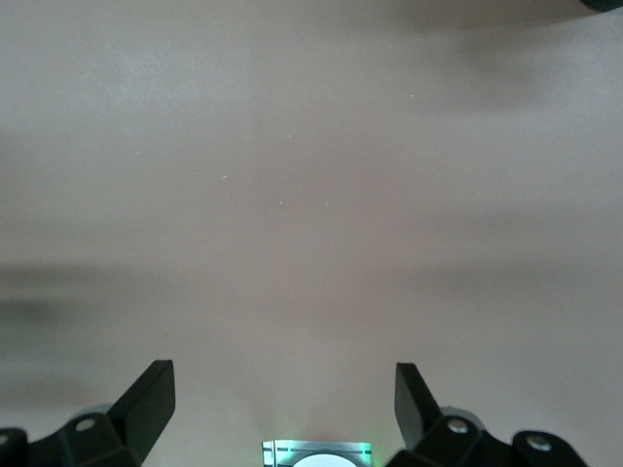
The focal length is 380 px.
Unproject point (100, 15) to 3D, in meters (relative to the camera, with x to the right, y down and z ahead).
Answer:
(-0.284, -0.294, 0.497)

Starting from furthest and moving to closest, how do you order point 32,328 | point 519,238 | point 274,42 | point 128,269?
point 32,328, point 128,269, point 519,238, point 274,42

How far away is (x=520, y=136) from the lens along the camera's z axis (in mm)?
513

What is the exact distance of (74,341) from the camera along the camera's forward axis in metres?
0.640

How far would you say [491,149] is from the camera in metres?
0.520

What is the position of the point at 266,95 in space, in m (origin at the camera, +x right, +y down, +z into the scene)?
(-0.065, -0.191, 0.515)

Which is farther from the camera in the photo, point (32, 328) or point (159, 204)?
point (32, 328)

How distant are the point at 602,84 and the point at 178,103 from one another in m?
0.569

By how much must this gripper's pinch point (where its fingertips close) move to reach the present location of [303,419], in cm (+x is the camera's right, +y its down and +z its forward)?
(-0.8, 26.7, 49.9)

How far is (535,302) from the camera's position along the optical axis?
57.8 cm

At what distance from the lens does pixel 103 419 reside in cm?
11.0

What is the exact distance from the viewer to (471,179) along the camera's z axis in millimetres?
532

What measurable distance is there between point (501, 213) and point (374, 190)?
0.618 ft

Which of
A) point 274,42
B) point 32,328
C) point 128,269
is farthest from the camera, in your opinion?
point 32,328

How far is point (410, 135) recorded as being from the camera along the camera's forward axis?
52.0 centimetres

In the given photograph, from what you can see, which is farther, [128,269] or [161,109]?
[128,269]

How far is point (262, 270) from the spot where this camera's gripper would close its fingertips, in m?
0.429

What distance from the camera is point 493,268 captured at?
1.860ft

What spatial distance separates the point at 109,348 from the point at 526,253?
0.693 meters

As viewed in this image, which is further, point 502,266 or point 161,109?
point 502,266

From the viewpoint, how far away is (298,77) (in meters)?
0.506

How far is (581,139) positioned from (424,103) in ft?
0.726

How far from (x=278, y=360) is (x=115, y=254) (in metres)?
0.314

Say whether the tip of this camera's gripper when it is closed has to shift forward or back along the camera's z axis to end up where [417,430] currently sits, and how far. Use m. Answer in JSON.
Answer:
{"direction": "back", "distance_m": 0.044}

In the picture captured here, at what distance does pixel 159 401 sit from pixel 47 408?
743mm

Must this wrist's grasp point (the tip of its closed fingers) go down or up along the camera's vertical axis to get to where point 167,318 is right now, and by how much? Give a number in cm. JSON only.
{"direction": "down", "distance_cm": 7.8}

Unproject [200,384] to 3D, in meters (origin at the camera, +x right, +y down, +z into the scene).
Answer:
(-0.198, 0.261, 0.652)
